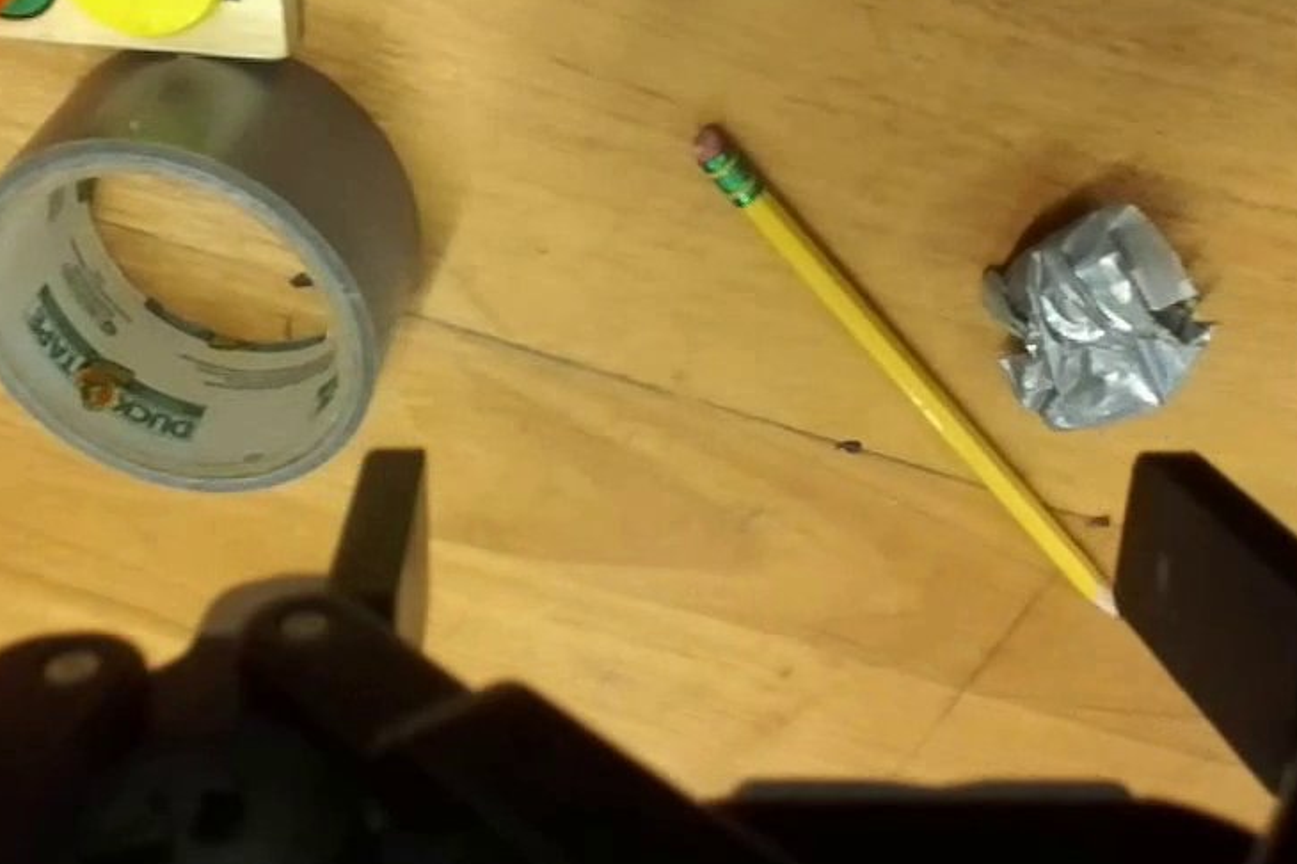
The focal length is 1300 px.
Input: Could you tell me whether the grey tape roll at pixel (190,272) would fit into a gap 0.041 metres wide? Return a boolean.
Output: false
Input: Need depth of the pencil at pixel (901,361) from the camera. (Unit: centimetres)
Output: It's roughly 30.6 centimetres from the lens.
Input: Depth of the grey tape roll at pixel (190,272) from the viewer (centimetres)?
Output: It's about 32.5 centimetres away.
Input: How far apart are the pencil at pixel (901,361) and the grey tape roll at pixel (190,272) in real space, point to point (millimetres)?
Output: Approximately 174 millimetres.
